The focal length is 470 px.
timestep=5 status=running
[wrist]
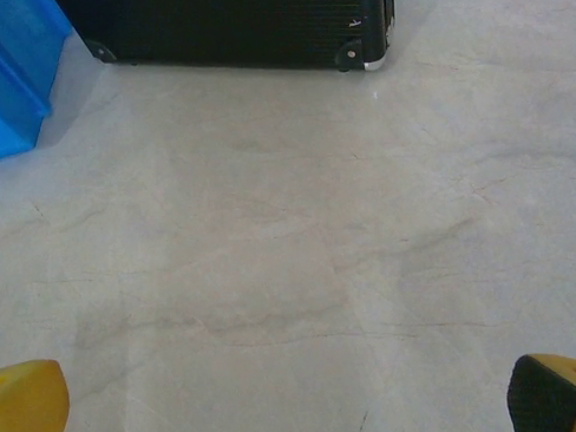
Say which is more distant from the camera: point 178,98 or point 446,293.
It would be point 178,98.
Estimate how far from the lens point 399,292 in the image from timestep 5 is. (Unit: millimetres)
Looks like 287 mm.
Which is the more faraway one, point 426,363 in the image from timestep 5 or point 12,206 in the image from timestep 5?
Point 12,206 in the image from timestep 5 is deeper.
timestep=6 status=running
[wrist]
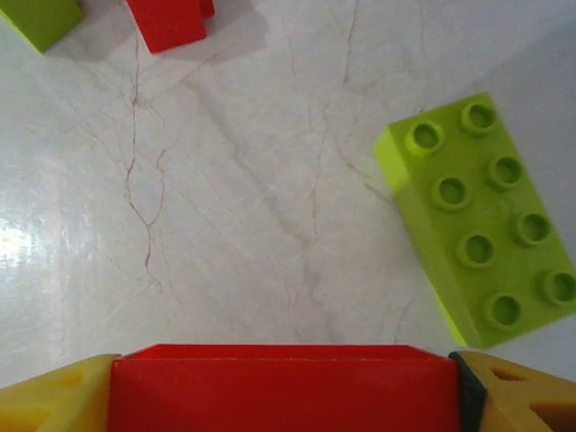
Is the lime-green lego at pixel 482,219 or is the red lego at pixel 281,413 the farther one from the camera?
The lime-green lego, it's more distant.
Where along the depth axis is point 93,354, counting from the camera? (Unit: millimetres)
Point 93,354 sits about 130 mm away.
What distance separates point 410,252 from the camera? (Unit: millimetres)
I'd say 139 mm.
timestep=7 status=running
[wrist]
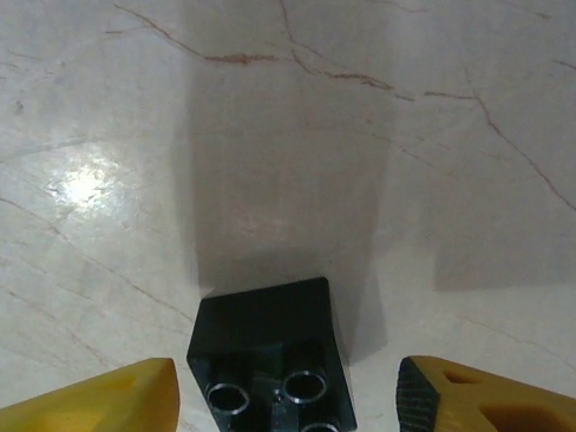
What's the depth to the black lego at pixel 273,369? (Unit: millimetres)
Around 99 mm.
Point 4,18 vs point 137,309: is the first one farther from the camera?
nope
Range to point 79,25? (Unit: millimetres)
About 82 mm from the camera.
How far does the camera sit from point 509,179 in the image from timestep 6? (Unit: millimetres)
123 mm, roughly.
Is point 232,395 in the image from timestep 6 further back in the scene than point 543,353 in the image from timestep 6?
nope
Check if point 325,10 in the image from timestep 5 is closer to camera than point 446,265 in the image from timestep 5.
nope
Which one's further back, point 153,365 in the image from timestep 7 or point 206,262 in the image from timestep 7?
Point 206,262 in the image from timestep 7 is the farther one.
